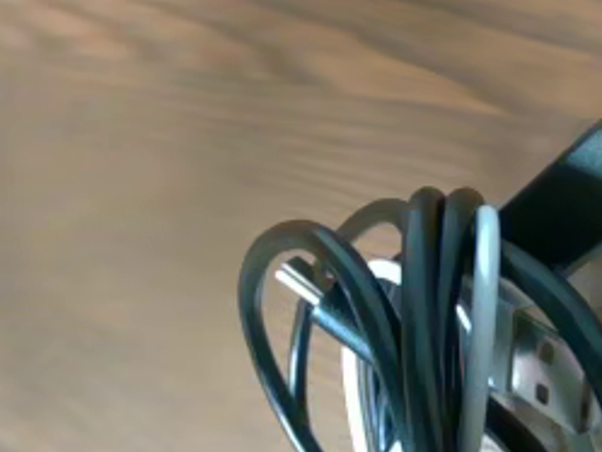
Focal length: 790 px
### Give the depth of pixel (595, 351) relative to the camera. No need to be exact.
11cm

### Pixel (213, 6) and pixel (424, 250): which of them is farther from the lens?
pixel (213, 6)

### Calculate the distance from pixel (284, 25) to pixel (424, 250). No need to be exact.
19cm

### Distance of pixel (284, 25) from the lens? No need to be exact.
28cm

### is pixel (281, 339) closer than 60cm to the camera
yes

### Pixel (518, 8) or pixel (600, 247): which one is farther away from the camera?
pixel (518, 8)

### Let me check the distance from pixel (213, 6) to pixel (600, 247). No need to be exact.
23cm

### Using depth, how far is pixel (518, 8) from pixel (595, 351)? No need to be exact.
14cm

